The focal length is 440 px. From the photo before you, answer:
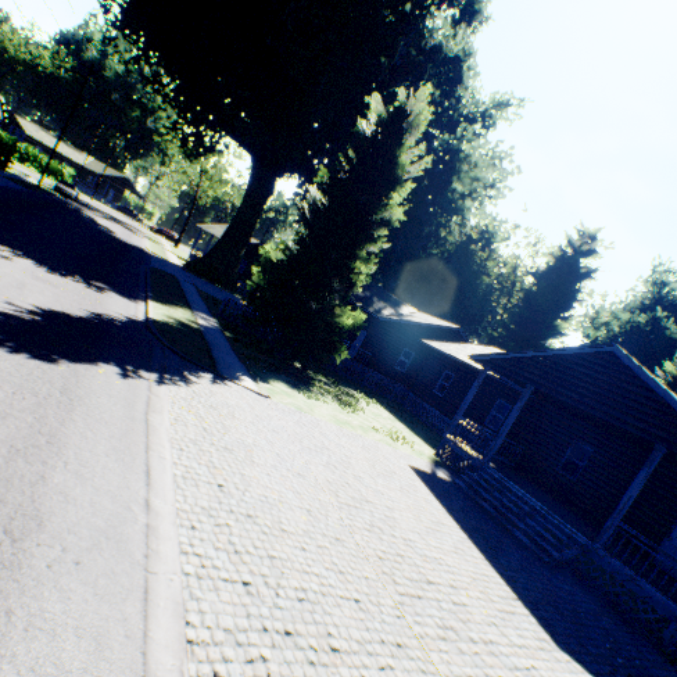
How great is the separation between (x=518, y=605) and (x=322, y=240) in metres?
16.1

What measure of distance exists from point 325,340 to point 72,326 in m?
12.1

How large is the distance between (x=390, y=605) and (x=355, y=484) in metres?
4.19

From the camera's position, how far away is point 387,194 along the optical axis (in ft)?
67.5

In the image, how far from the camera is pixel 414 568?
758 cm

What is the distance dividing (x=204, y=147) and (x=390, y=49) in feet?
58.9

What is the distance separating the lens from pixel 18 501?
4.59 m

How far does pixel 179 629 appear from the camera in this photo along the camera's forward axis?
3.97 metres

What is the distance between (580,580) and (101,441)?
1300 centimetres

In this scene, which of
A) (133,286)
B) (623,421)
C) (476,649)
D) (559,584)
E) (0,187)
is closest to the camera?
(476,649)

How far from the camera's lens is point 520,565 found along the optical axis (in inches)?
419

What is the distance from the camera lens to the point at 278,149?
3959 centimetres

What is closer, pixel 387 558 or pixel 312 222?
pixel 387 558

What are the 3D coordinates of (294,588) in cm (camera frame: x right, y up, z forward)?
(-54, -313, 530)

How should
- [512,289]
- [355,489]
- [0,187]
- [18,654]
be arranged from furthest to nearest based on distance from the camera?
1. [512,289]
2. [0,187]
3. [355,489]
4. [18,654]

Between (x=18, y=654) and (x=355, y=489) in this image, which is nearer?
(x=18, y=654)

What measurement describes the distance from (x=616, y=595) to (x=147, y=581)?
14.1 meters

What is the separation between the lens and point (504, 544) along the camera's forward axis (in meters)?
11.6

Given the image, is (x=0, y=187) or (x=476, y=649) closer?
(x=476, y=649)

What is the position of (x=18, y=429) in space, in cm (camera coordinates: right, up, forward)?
(-412, -119, 583)

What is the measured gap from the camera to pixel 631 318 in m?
55.2

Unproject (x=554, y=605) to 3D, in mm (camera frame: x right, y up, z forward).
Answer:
(4802, -5936, 9166)

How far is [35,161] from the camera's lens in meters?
71.4
